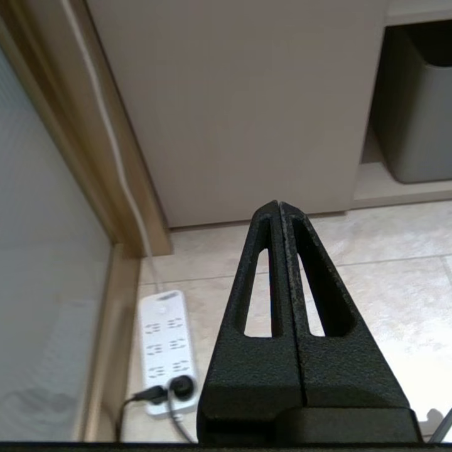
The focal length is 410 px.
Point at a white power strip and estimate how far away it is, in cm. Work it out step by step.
Location: (166, 349)
Opposite edges: (155, 294), (176, 411)
Apparent size = √((176 - 155)² + (411 - 294)²) = 119 px
Actual size ≈ 22.9 cm
Depth = focal length × actual size / apparent size = 410 × 22.9 / 119 = 78.9 cm
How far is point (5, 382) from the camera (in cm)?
43.3
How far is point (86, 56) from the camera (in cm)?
50.7
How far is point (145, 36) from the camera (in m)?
0.575
